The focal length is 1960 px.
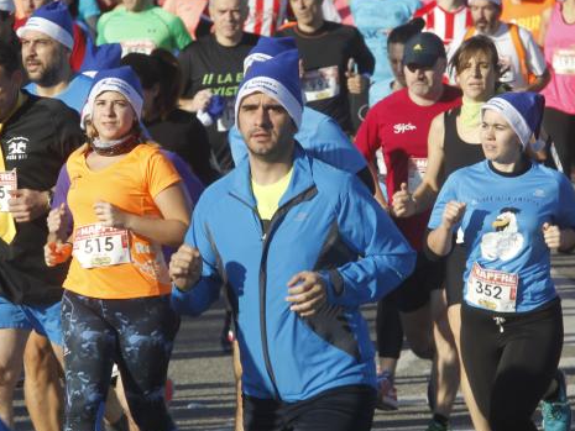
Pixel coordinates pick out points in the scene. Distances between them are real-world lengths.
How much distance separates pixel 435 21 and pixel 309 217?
21.7ft

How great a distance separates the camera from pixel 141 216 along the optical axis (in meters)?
6.78

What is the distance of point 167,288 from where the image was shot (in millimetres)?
6912

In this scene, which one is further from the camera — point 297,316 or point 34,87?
point 34,87

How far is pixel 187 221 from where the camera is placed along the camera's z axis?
22.3 ft

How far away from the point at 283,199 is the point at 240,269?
0.83 ft

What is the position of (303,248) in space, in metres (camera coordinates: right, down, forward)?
(0.05, 0.10, 5.78)

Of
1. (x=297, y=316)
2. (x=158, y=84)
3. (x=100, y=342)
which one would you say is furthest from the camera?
(x=158, y=84)

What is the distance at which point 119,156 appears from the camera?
6.93 meters

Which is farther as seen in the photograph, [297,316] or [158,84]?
[158,84]

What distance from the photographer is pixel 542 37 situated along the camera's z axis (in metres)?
13.8

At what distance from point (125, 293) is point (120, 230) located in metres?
0.22

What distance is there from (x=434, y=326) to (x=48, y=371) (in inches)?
72.0

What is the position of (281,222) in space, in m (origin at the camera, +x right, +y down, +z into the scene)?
(-0.02, 0.02, 5.82)

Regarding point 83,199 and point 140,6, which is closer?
point 83,199

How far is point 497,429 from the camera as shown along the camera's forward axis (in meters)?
7.01

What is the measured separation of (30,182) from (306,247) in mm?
2129

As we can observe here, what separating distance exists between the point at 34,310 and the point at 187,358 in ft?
9.36

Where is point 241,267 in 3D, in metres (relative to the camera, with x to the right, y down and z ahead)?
(-0.14, 0.16, 5.88)

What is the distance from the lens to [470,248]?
735cm

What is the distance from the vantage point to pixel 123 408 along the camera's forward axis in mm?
7621

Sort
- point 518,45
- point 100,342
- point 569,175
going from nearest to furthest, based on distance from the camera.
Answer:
1. point 100,342
2. point 518,45
3. point 569,175

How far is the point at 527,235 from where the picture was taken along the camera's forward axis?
725cm
